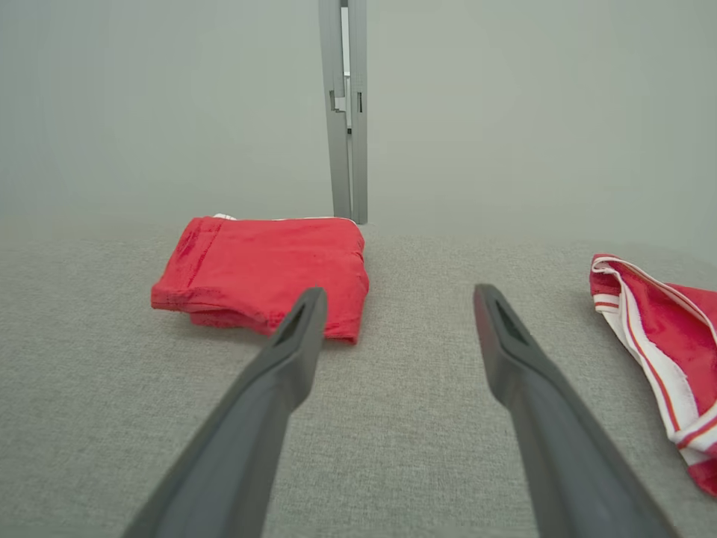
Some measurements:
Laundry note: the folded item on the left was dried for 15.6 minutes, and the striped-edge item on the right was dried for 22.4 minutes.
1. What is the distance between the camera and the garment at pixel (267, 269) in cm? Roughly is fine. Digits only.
30
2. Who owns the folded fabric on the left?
I can't tell from the photo who owns it.
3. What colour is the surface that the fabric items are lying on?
Grey
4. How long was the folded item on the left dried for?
15.6 minutes
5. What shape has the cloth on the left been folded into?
Roughly a rectangle
